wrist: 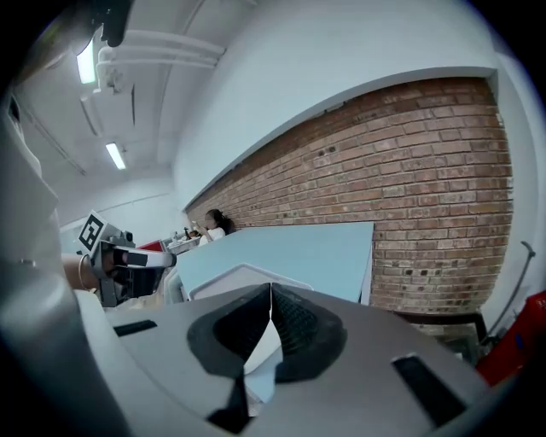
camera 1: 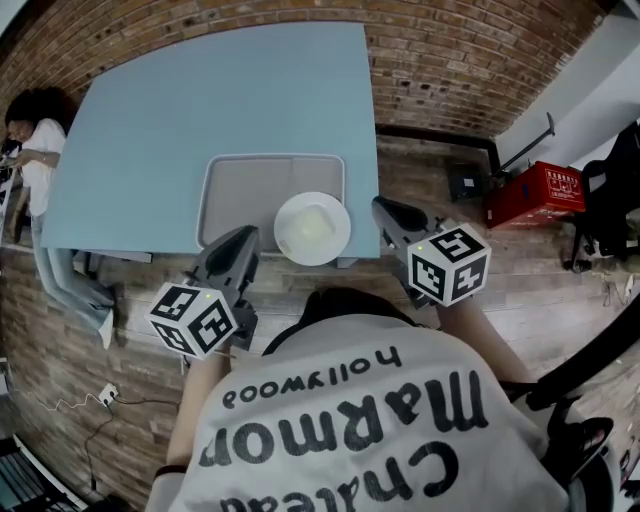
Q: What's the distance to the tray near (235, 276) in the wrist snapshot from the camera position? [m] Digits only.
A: 0.423
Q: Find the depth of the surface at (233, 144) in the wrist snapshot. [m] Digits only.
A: 1.054
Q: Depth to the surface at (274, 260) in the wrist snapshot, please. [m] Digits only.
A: 0.517
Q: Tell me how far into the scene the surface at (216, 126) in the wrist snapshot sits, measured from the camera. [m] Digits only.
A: 1.168
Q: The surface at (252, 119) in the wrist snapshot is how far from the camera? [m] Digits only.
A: 0.828
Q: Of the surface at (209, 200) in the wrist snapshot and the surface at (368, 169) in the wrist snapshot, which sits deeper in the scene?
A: surface at (209, 200) in the wrist snapshot
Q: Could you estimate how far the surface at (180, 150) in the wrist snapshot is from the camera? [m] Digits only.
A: 2.312
